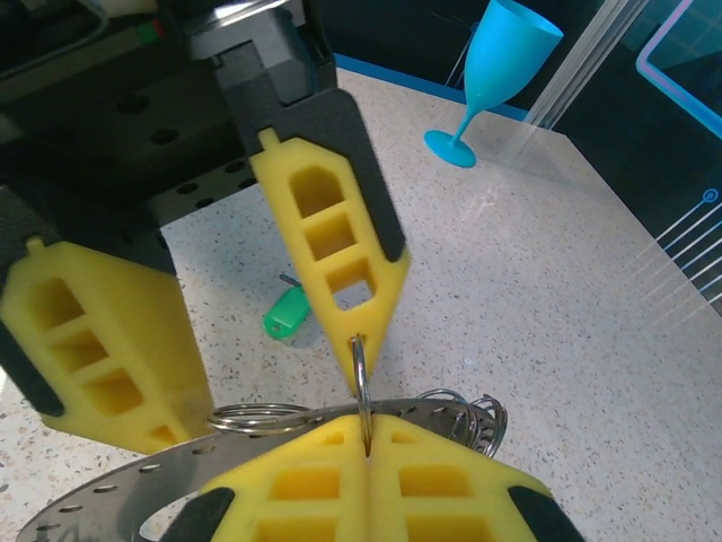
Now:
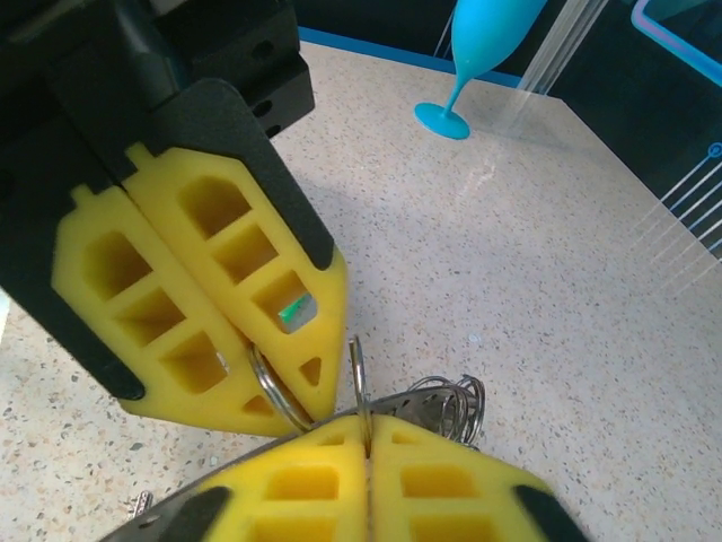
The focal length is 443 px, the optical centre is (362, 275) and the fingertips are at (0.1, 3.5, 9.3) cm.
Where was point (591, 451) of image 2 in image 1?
[575, 478]
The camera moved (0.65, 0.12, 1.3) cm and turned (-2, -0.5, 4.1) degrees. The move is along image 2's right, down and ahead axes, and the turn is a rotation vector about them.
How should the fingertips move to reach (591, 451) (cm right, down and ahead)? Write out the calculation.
In image 1: (575, 478)
Lens distortion: small
With the camera's turn undone = (575, 478) rotated by (2, 0.5, -4.1) degrees = (590, 445)
Disparity in y = 445 - 451 = -6 px, too small to triangulate
Depth ≈ 28.9 cm
Right of the camera ≈ 15.1 cm
Down from the camera ≈ 11.6 cm
From the fingertips = (right, down, depth) - fingertips = (15.1, 11.6, 28.9) - (0.1, 3.5, 9.3) = (15.0, 8.1, 19.6) cm
Between the fingers? no
